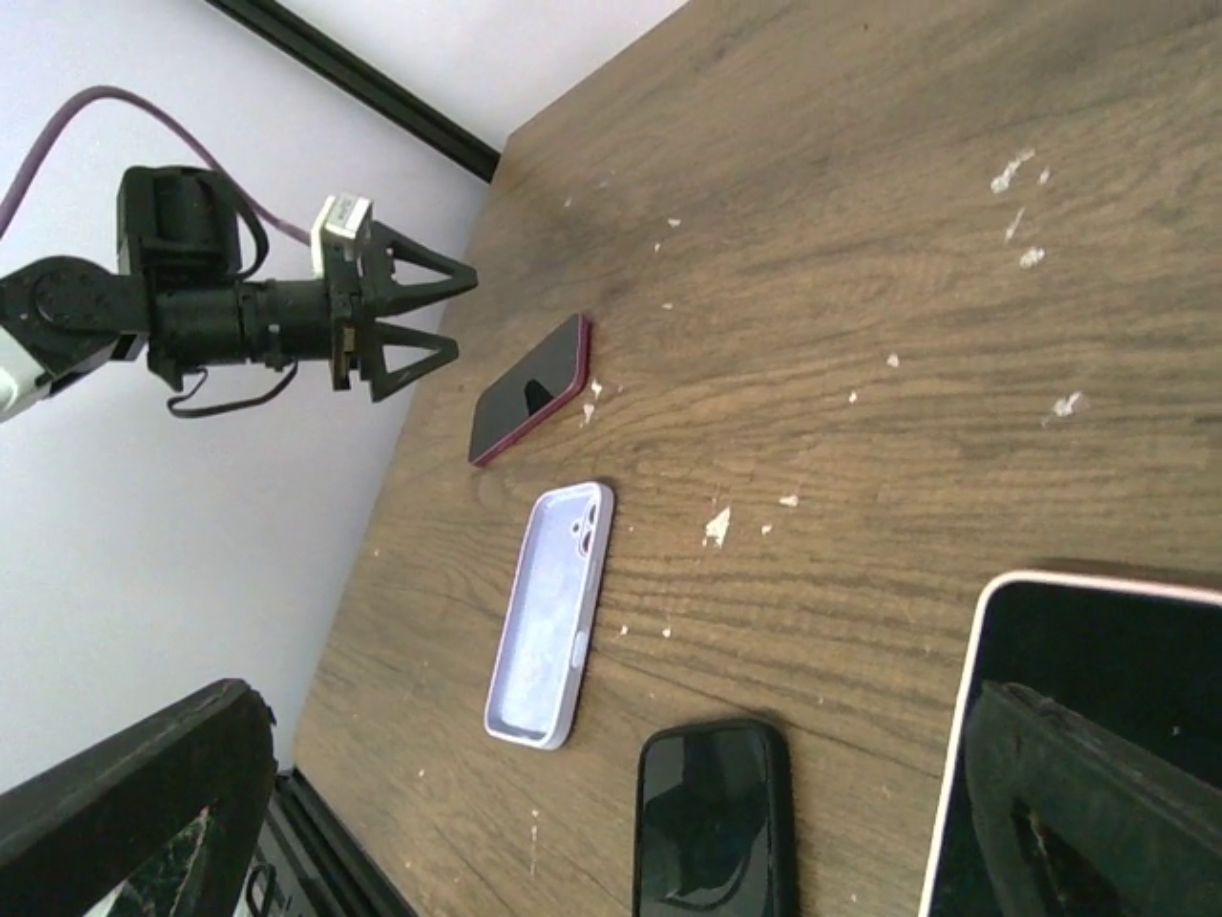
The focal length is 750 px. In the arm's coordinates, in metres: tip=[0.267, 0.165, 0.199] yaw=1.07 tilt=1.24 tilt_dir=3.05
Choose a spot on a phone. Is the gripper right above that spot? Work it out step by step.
Phone: pixel (715, 797)
Spot straight below the gripper: (1156, 861)
Error right in the image ~ -0.143 m
Error up in the image ~ 0.035 m
Image right, in the arm's axes = (cos(yaw), sin(yaw)) = (cos(1.07), sin(1.07)) = (0.480, 0.877)
Image up, in the arm's axes = (-sin(yaw), cos(yaw)) = (-0.877, 0.480)
Move = error right * image right + error up * image up = -0.143 * (0.480, 0.877) + 0.035 * (-0.877, 0.480) = (-0.099, -0.109) m
Target = tip + move = (0.267, 0.165) + (-0.099, -0.109) = (0.168, 0.056) m
Distance to move = sqrt((-0.099)**2 + (-0.109)**2) = 0.147 m
Lined up (within 0.02 m)? 0.147 >= 0.02, so no
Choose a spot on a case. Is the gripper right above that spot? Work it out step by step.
Case: pixel (548, 619)
Spot straight below the gripper: (1156, 861)
Error right in the image ~ -0.267 m
Error up in the image ~ 0.150 m
Image right, in the arm's axes = (cos(yaw), sin(yaw)) = (cos(1.07), sin(1.07)) = (0.480, 0.877)
Image up, in the arm's axes = (-sin(yaw), cos(yaw)) = (-0.877, 0.480)
Move = error right * image right + error up * image up = -0.267 * (0.480, 0.877) + 0.150 * (-0.877, 0.480) = (-0.260, -0.162) m
Target = tip + move = (0.267, 0.165) + (-0.260, -0.162) = (0.007, 0.003) m
Distance to move = sqrt((-0.260)**2 + (-0.162)**2) = 0.306 m
Lined up (within 0.02 m)? 0.306 >= 0.02, so no
